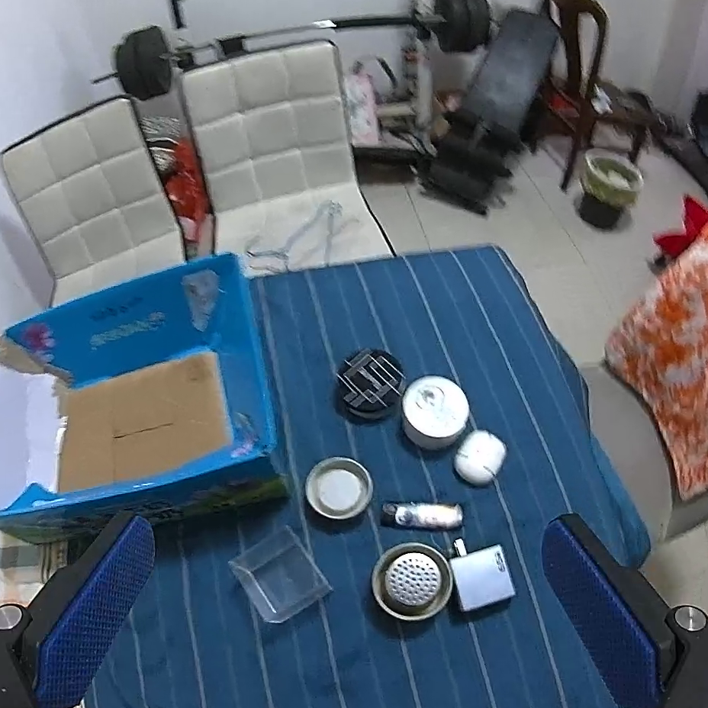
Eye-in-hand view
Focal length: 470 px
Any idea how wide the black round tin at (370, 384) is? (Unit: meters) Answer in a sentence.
The span of the black round tin at (370, 384) from edge to edge is 0.072 meters.

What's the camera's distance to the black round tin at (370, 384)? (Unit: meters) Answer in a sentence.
Along the camera's viewing axis, the black round tin at (370, 384) is 0.493 meters out.

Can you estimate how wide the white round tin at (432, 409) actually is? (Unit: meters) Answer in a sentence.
The white round tin at (432, 409) has a width of 0.069 meters.

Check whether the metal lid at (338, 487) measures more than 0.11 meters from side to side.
no

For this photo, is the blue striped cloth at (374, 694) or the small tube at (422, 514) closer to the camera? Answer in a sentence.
Of the two, the blue striped cloth at (374, 694) and the small tube at (422, 514), the one nearest the camera is the blue striped cloth.

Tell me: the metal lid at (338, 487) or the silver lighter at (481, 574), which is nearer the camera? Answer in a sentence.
Comparing the metal lid at (338, 487) with the silver lighter at (481, 574), the nearer to the camera is the silver lighter.

